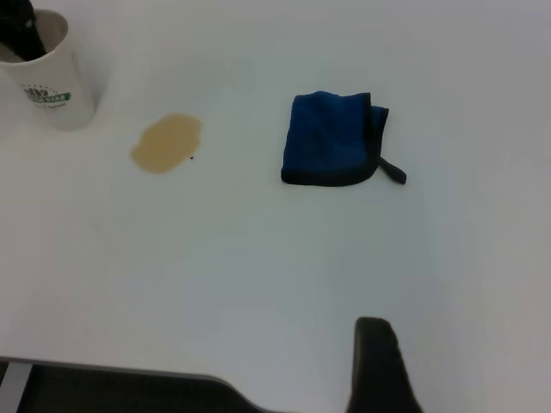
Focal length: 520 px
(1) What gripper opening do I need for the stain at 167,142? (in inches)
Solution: about 3.6 inches
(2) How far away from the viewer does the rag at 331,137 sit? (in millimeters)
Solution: about 591 millimeters
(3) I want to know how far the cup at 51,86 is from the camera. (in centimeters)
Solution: about 57.8 centimeters
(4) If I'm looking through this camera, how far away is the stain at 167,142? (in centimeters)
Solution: about 62.2 centimeters
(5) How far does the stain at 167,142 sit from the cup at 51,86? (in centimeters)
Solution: about 13.7 centimeters
